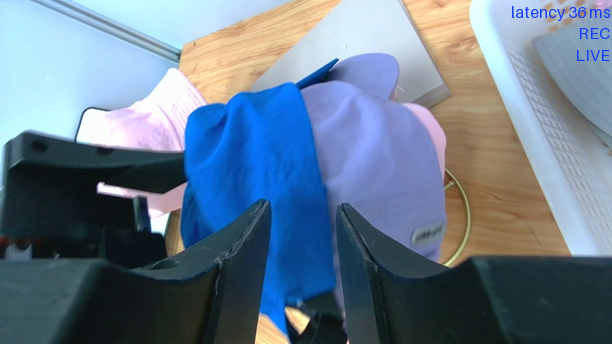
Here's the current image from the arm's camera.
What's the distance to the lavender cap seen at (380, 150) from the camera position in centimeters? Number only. 17.7
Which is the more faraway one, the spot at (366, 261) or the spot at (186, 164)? spot at (186, 164)
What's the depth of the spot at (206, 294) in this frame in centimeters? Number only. 5.9
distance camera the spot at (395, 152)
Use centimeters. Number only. 18.0
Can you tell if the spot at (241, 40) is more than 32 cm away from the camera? Yes.
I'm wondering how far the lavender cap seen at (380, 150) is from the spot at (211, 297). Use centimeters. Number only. 13.6
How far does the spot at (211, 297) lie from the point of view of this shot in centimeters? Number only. 6.2
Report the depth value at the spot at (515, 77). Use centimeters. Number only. 23.0
